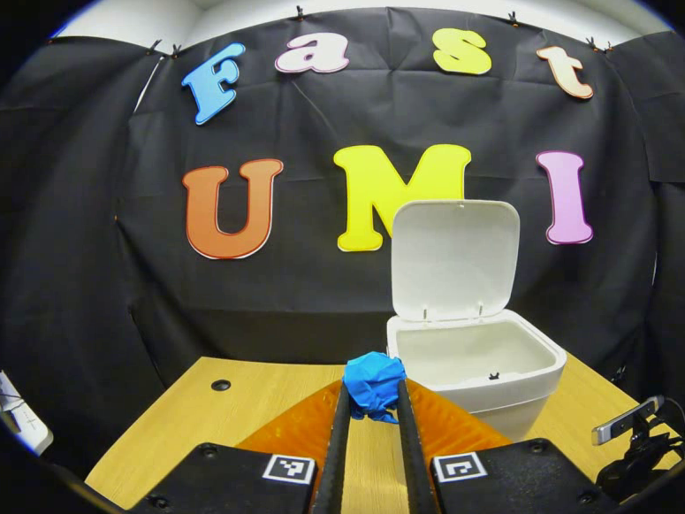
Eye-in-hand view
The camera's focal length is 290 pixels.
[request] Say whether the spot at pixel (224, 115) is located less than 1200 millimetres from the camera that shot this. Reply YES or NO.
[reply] YES
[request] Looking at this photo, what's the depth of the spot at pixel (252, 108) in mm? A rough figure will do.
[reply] 627
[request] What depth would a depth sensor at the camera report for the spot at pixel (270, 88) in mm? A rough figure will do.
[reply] 616
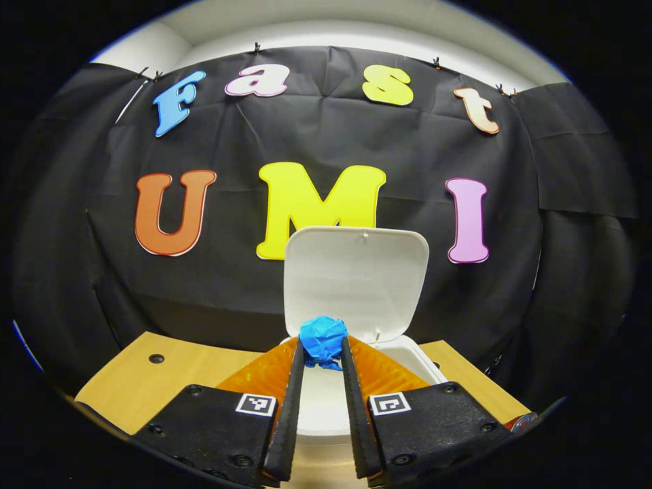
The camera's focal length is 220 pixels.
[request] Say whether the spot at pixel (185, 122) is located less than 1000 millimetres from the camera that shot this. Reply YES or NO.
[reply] YES
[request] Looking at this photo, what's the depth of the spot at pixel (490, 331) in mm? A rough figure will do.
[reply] 624
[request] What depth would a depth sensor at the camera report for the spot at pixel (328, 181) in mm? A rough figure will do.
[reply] 536
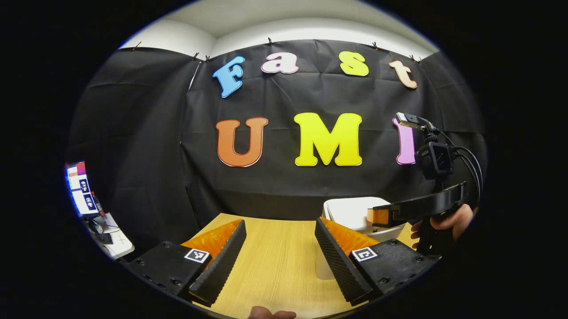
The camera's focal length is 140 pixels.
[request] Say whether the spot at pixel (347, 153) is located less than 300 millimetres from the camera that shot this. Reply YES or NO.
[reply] NO
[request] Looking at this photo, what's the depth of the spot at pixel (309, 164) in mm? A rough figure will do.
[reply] 668
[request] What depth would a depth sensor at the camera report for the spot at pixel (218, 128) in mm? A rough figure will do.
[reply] 742
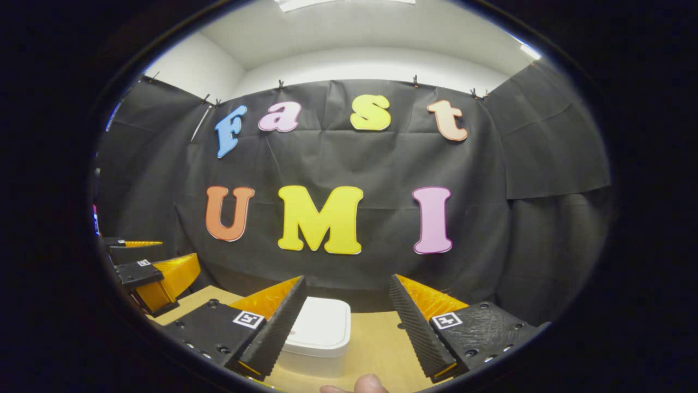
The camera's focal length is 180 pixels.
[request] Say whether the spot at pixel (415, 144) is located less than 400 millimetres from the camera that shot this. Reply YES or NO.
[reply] NO
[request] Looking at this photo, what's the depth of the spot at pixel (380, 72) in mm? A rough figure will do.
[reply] 814
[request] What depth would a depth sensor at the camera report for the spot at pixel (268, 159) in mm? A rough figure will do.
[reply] 737
